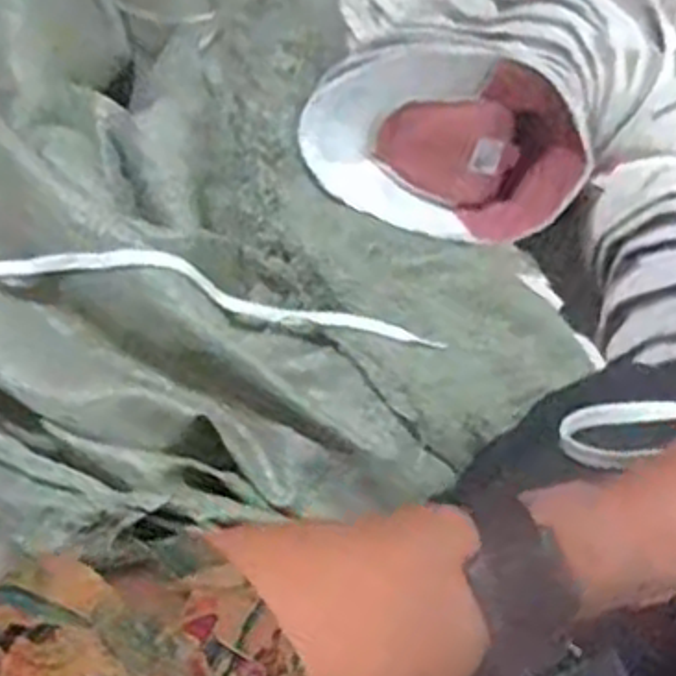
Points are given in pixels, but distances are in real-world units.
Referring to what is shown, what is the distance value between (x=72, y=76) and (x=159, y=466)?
0.333 metres

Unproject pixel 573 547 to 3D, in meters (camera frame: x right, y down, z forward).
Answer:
(0.082, 0.073, 0.356)

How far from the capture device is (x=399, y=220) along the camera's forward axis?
31.30 inches

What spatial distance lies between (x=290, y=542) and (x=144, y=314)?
1.040 ft

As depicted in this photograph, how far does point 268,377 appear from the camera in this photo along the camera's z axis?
631 mm

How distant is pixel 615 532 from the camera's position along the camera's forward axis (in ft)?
1.184

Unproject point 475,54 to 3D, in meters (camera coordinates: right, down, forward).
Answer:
(0.100, -0.200, 0.782)

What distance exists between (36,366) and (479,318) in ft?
0.950

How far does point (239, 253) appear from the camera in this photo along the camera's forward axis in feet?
2.287

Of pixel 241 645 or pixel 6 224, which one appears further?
pixel 6 224

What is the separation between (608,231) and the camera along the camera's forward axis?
886 millimetres

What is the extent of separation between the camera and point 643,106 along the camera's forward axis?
2.983 feet

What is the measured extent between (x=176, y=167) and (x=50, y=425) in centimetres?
21.6

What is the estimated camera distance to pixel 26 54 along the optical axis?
0.789m

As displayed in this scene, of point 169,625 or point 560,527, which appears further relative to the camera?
point 560,527

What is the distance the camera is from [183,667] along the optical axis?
30.2 centimetres

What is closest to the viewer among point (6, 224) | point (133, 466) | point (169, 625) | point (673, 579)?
point (169, 625)

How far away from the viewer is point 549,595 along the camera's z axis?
354 millimetres

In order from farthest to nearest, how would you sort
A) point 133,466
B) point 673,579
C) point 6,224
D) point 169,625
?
point 6,224, point 133,466, point 673,579, point 169,625

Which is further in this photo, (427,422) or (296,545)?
(427,422)

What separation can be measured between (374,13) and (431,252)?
0.263m

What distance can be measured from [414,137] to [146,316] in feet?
0.897

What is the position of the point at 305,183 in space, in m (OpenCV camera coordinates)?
(-0.021, -0.107, 0.774)
